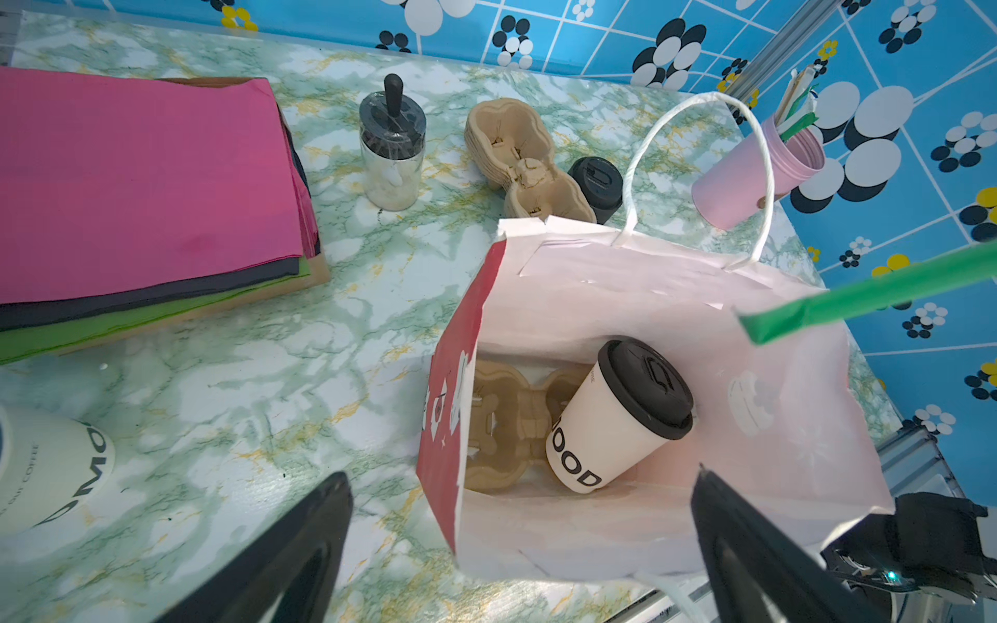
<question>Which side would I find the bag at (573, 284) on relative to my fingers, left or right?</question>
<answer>right</answer>
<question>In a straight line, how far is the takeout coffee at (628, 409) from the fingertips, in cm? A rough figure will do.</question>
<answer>approx. 18cm</answer>
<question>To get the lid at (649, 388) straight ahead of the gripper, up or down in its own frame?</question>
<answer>down</answer>
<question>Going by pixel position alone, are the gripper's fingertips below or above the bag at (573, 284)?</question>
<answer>below</answer>
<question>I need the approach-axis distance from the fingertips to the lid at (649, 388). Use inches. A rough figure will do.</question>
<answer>approx. 5in</answer>
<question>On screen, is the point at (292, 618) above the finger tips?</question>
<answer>no</answer>
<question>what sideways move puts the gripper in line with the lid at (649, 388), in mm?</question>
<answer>right 98mm</answer>
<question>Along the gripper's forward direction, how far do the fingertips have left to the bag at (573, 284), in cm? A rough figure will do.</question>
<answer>approx. 13cm</answer>
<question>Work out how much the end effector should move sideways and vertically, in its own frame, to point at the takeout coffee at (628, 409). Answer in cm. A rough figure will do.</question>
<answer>right 8cm, down 10cm</answer>
